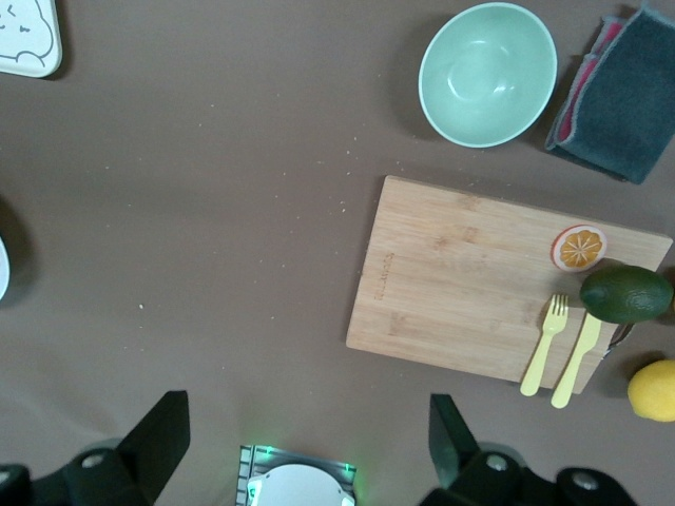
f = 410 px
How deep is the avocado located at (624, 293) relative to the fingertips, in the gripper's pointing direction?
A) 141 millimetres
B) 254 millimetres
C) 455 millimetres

B)

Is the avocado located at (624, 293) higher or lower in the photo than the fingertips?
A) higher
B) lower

A)

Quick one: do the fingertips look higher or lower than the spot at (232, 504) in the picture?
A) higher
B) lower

A)

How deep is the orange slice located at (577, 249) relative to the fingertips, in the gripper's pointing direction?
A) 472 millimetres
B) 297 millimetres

B)

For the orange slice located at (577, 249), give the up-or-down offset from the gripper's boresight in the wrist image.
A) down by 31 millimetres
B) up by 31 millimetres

B)

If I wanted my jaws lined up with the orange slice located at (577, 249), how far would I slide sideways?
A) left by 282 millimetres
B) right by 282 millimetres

B)

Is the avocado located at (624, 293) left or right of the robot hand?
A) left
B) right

B)

